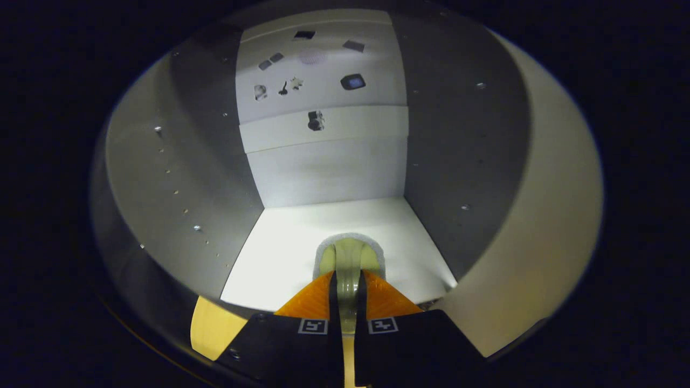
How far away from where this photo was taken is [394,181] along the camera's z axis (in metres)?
0.378

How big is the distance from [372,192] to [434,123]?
220mm

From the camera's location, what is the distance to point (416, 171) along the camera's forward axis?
312mm

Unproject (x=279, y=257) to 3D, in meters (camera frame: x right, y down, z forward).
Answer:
(-0.112, 0.104, 0.253)

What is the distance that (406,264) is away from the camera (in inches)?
8.85

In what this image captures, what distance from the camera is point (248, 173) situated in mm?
324

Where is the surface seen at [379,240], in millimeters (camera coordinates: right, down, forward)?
(48, 72, 276)

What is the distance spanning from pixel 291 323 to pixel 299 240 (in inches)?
9.32

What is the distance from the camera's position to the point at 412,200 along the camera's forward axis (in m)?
0.348

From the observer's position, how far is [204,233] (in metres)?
0.182

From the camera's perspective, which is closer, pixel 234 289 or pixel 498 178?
pixel 498 178

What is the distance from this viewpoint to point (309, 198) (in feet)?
1.271

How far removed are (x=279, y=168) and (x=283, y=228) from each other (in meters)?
0.139

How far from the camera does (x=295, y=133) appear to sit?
0.993 ft

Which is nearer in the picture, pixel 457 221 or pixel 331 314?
pixel 331 314

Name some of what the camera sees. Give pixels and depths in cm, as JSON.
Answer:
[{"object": "cabinet", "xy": [485, 161], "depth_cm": 13.2}]

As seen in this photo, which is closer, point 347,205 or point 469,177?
point 469,177

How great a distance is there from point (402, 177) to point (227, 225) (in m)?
0.362
